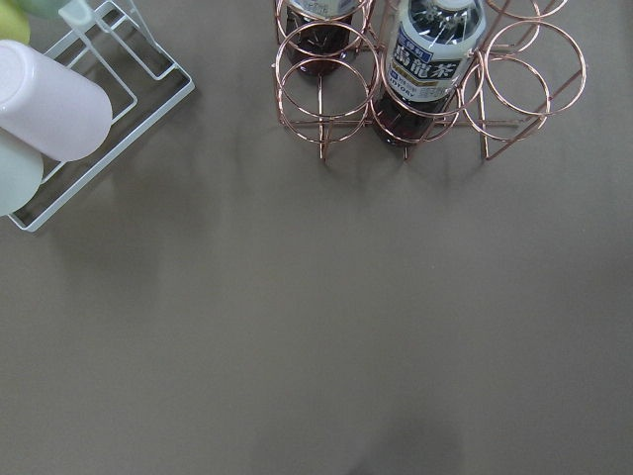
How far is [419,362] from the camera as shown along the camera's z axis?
45.5cm

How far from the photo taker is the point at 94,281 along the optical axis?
0.454m

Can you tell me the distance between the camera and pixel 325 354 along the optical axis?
45.3 cm

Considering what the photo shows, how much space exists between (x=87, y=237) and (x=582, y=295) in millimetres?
505

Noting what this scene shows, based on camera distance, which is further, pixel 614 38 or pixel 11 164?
pixel 614 38

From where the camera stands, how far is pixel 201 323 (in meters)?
0.452

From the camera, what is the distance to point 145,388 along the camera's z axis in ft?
1.448

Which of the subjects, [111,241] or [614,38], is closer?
[111,241]

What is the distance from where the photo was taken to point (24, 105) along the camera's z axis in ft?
1.034

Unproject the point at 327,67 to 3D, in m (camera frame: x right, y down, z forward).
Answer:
(0.011, -0.180, 0.481)

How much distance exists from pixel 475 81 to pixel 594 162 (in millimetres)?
155

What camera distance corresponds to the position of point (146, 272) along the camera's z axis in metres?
0.457

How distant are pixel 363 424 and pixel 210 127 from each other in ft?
1.105

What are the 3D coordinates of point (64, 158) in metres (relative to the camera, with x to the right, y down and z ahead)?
(-0.210, -0.068, 0.383)

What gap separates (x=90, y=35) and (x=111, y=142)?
0.125 m

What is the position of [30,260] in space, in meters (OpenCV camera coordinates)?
(-0.284, 0.020, 0.454)

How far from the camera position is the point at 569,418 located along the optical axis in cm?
45.3

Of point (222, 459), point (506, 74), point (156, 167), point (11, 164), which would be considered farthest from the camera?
point (506, 74)

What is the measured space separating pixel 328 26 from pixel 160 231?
0.252 m

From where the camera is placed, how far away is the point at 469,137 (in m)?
0.492

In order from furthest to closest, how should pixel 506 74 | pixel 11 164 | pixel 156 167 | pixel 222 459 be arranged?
pixel 506 74 > pixel 156 167 > pixel 222 459 > pixel 11 164

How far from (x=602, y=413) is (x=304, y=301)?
1.039ft
